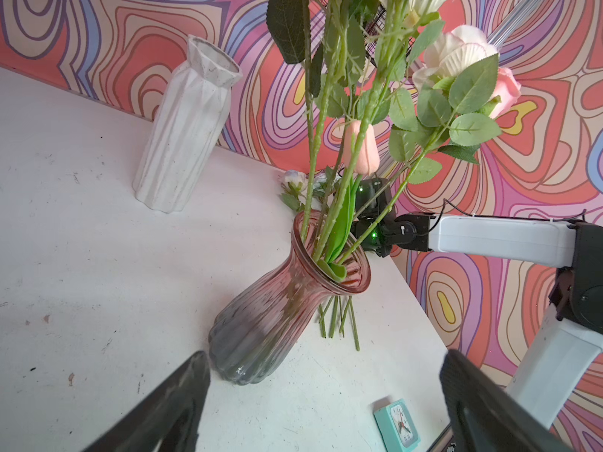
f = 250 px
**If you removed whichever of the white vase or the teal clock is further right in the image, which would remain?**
the white vase

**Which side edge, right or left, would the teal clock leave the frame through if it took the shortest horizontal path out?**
right

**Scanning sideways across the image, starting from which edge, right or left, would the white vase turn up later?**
right

